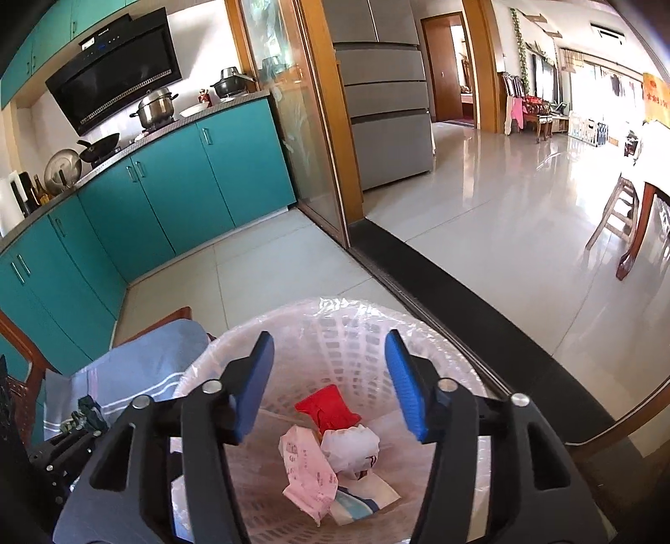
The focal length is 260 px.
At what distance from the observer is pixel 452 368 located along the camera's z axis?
0.616 ft

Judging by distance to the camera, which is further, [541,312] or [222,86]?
[222,86]

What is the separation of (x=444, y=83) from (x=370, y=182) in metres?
3.582

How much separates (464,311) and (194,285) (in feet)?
4.017

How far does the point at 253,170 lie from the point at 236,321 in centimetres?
90.1

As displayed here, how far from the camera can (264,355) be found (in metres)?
0.098

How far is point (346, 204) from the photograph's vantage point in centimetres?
127.1

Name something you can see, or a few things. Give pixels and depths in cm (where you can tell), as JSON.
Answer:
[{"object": "glass sliding door", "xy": [302, 125]}, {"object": "basket", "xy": [348, 330], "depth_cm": 27.3}]

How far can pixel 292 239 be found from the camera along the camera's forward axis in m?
1.353

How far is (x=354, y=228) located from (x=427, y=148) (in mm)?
930

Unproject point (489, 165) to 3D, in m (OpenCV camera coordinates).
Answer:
(1.361, -0.914, 1.786)

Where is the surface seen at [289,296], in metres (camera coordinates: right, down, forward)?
(-0.170, 0.100, 1.011)

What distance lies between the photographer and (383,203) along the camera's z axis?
147.5cm

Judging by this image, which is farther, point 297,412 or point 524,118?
point 524,118

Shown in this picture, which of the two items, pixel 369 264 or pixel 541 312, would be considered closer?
pixel 541 312

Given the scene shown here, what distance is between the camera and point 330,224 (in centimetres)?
124.9

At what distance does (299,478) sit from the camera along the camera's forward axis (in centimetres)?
22.4

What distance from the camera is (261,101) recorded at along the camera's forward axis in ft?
3.851
